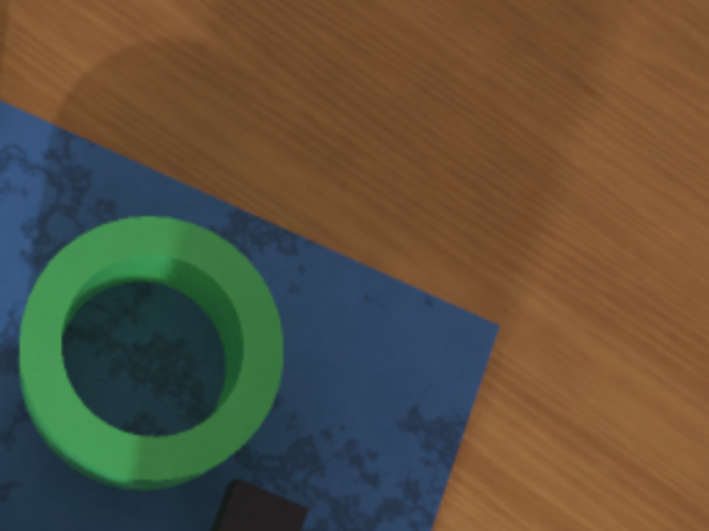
1. From this vantage point, how far off is the spot at (276,515)?
53.2 centimetres
2. how far away is the spot at (173,421) from the camera in this shot
55.5 centimetres
3. what depth is the spot at (55,350) at
50.1 centimetres
4. I'd like the distance from the camera to the spot at (240,338).
53.0 centimetres
